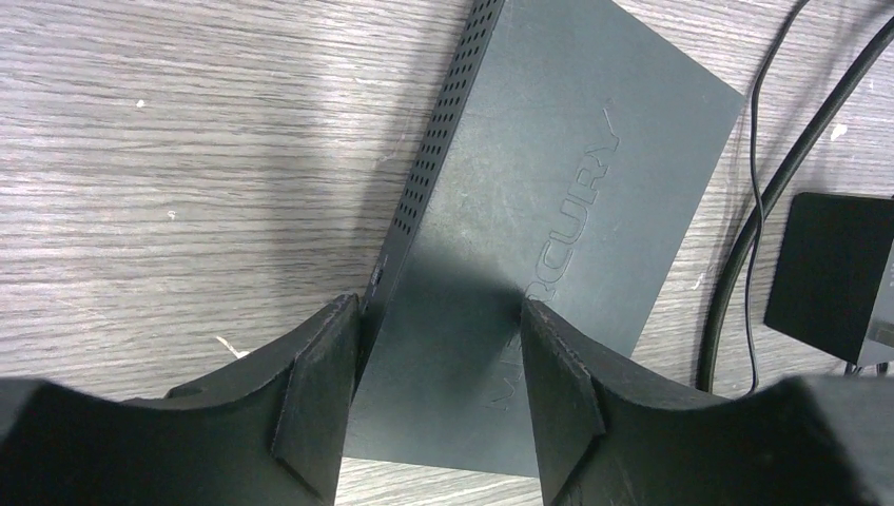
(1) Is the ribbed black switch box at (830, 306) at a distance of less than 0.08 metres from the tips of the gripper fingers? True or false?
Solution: False
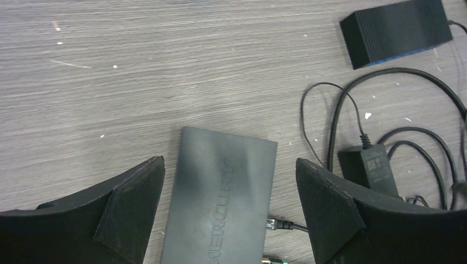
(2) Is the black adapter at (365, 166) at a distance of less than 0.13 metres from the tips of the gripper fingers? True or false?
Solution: False
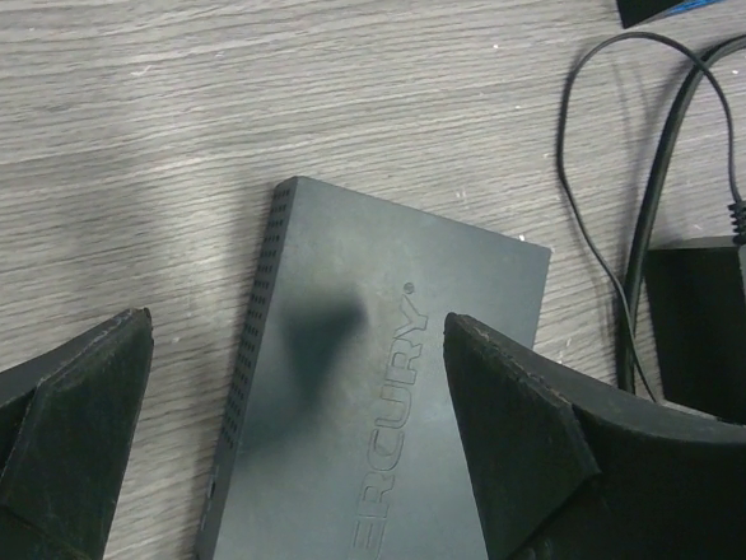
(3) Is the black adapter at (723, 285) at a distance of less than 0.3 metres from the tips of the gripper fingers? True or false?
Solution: True
